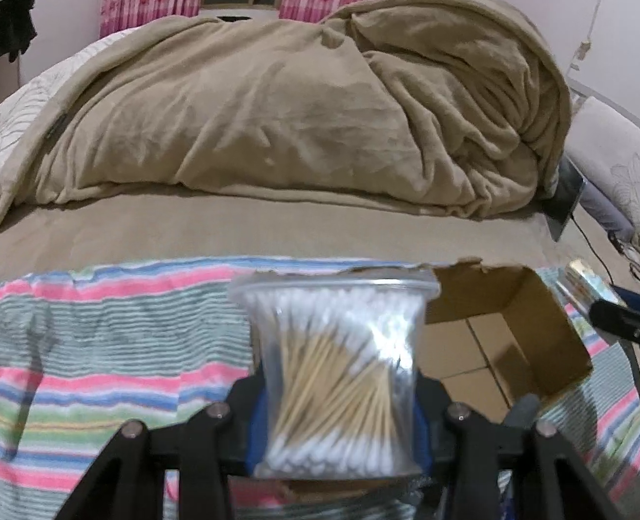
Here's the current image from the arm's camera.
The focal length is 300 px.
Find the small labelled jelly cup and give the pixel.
I can't tell, because I don't see any small labelled jelly cup.
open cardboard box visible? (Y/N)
Y
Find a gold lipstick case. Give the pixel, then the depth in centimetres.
No gold lipstick case in view, so I can't say.
